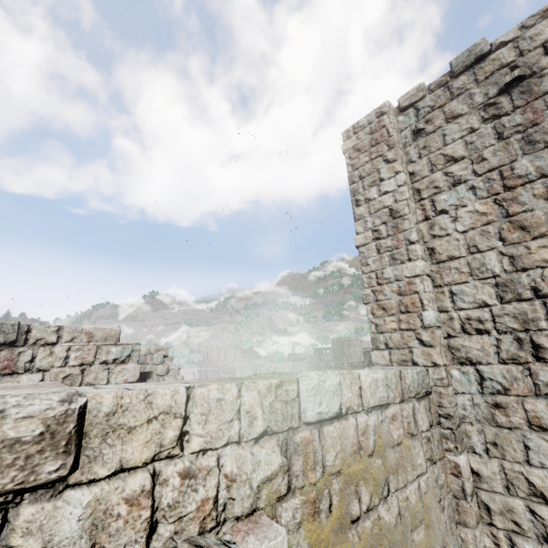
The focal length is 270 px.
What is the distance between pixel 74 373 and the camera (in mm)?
4555

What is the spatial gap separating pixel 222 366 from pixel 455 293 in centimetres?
7757

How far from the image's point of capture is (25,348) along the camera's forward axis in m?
4.41

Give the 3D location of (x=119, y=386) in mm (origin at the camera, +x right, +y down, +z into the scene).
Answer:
(-1139, 830, 2020)

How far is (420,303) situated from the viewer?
5211 millimetres

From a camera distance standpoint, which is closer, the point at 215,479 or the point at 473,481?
the point at 215,479

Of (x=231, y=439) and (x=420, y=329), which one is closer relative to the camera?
(x=231, y=439)

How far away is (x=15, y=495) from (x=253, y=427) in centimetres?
140

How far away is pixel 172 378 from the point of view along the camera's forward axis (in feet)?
38.3

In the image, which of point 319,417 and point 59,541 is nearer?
point 59,541

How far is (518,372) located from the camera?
14.1ft

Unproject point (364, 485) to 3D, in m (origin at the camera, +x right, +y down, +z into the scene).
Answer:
(0.97, 2.27, 2.95)

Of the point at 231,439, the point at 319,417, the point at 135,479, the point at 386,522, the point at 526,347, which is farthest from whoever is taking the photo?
the point at 526,347

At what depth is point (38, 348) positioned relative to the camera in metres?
4.52

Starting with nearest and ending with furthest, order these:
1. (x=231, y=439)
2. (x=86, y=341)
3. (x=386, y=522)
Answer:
(x=231, y=439), (x=386, y=522), (x=86, y=341)

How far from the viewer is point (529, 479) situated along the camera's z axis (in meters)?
4.02

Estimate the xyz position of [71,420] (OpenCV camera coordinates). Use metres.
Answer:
(-1.05, 0.76, 1.42)

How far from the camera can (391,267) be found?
18.9 ft

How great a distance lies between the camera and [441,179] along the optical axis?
18.4 feet

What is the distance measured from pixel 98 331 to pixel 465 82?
8774mm

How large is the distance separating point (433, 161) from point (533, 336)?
12.2 feet

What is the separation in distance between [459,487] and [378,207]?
525 centimetres

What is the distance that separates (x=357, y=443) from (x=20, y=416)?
9.83 feet
